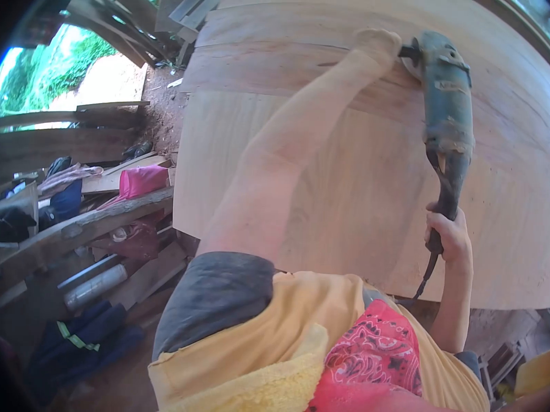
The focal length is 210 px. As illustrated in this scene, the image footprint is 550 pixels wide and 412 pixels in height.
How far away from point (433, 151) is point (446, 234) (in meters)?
0.149

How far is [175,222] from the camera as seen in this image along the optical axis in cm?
59.7

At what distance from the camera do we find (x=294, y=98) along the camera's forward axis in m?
0.263

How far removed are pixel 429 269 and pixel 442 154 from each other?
0.236 metres

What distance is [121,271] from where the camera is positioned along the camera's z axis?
43.49 inches

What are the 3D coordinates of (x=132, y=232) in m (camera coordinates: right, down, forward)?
(-0.711, 0.127, 0.874)

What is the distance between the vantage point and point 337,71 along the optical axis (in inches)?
10.45

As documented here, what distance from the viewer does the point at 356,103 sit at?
0.396 metres

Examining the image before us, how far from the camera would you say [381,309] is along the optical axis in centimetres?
18.4

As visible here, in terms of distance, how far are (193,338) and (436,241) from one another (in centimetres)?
41.6

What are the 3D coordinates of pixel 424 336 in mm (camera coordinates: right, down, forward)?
(213, 194, 205)

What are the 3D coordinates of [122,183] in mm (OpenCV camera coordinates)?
(-842, -120, 933)

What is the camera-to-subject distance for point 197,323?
141 millimetres

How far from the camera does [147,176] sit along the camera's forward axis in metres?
1.033

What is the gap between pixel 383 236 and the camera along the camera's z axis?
43.7 cm
